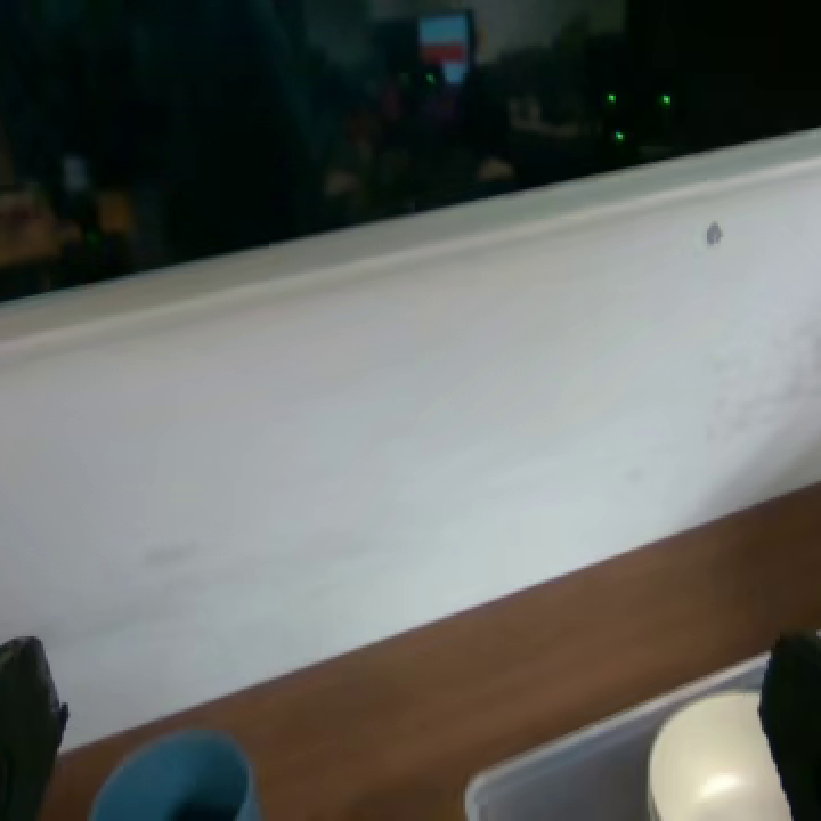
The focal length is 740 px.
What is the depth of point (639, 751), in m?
0.513
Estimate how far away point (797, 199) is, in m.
0.672
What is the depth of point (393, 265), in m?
0.570
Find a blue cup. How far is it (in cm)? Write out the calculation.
Location: (183, 778)
Edges: (110, 775), (252, 775)
Span in pixels = 252 - 110 = 142 px
True span: about 8.3 cm
Depth = focal length * true span / span in pixels = 740 * 8.3 / 142 = 43.3 cm
